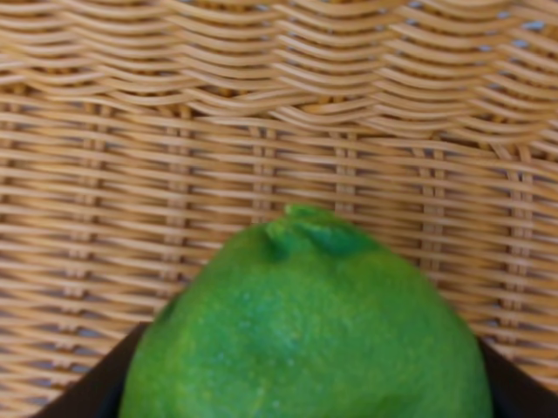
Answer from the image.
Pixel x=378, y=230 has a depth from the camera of 15 cm.
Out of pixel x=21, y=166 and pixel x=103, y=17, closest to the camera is pixel x=103, y=17.
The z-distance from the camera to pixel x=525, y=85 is 13 cm.
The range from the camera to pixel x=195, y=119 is 15 cm.
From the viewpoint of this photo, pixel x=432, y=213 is 15 cm away.
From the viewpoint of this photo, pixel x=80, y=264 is 15 cm away.
